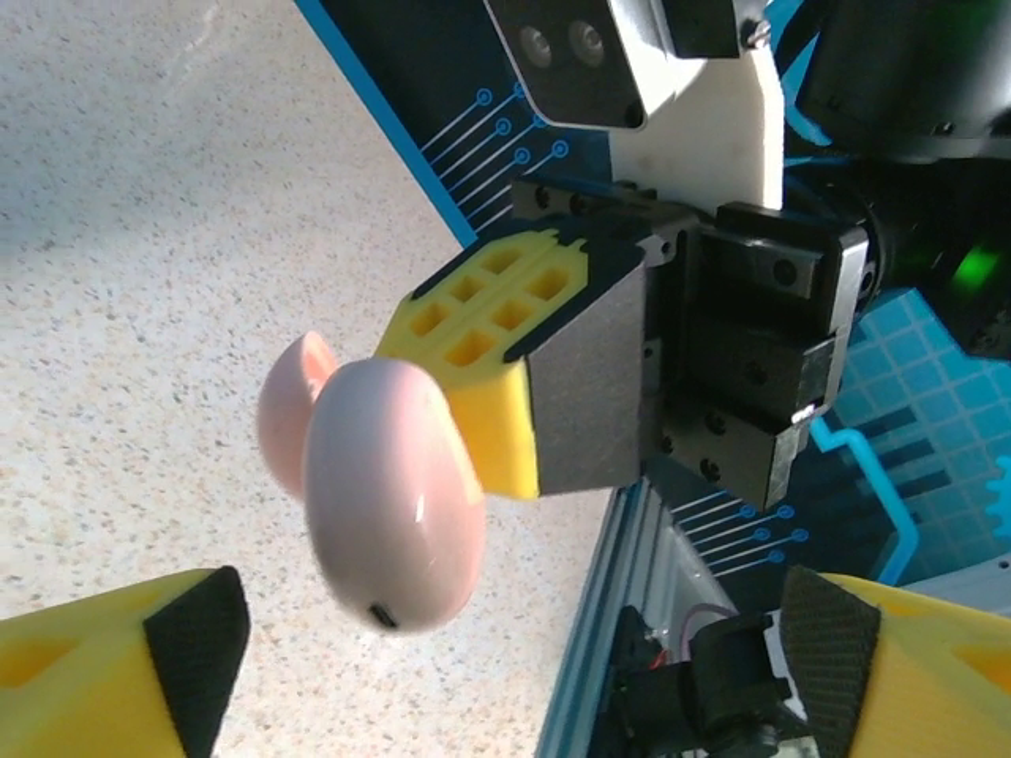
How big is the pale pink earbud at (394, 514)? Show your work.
True size ≈ 4.3 cm
Endpoints: (394, 360), (394, 629)
Size in the image = 629 − 360 = 269 px
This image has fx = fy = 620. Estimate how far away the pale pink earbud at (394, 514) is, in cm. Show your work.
Depth = focal length × true size / size in the image = 620 × 4.3 / 269 = 9.9 cm
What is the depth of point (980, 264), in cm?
19.2
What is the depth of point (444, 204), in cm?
68.9
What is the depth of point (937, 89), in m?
0.156
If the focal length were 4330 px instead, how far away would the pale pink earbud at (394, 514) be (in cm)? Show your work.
Depth = focal length × true size / size in the image = 4330 × 4.3 / 269 = 69.2 cm
